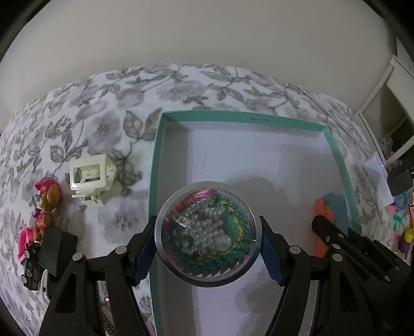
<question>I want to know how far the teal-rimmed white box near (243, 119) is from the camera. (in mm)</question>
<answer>174 mm</answer>
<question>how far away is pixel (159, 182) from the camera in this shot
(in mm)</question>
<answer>150 mm</answer>
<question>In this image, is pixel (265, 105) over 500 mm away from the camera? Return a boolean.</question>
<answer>False</answer>
